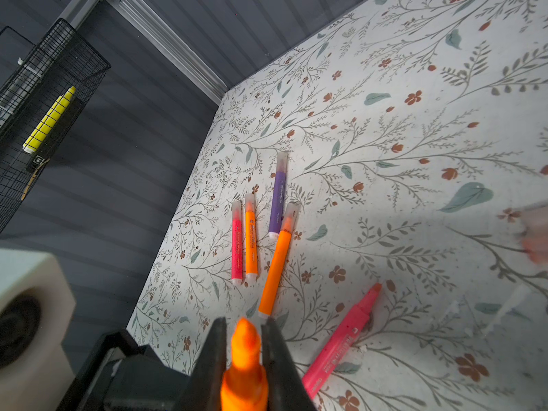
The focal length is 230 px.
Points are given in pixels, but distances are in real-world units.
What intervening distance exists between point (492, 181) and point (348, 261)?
0.409ft

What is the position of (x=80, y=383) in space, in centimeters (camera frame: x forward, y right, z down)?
(9.8, -9.0, 7.7)

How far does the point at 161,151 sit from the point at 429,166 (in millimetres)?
589

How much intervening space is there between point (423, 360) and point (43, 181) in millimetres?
643

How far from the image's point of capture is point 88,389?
9.9 centimetres

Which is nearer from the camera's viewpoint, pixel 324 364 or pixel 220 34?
pixel 324 364

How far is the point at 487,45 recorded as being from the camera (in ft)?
0.80

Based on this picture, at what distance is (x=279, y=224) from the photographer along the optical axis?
31.2 cm

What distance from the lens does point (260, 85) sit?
0.54m

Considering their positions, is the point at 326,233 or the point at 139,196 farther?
the point at 139,196

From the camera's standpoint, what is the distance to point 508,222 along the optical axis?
0.18 meters

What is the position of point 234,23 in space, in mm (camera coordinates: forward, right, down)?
(537, -96, -406)

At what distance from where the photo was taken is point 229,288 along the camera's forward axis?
33.0 centimetres

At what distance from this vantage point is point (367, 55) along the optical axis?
34.7 centimetres

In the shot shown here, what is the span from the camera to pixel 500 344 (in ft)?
0.53

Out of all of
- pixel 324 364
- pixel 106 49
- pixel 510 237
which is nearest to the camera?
pixel 510 237
